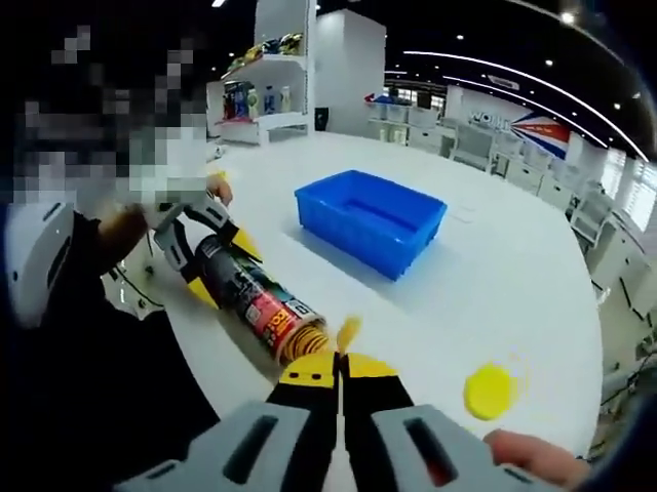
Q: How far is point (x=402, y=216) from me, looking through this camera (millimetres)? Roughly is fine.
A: 422
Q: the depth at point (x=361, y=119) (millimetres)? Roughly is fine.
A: 2666
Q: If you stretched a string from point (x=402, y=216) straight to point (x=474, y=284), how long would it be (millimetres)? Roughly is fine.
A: 195
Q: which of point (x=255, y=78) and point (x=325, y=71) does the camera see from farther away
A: point (x=325, y=71)
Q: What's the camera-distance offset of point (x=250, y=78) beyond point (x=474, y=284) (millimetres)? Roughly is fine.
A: 802
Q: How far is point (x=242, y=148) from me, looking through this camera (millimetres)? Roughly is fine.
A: 1060
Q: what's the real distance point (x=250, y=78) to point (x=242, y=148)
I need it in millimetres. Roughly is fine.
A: 652
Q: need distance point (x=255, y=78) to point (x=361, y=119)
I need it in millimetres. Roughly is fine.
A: 1903
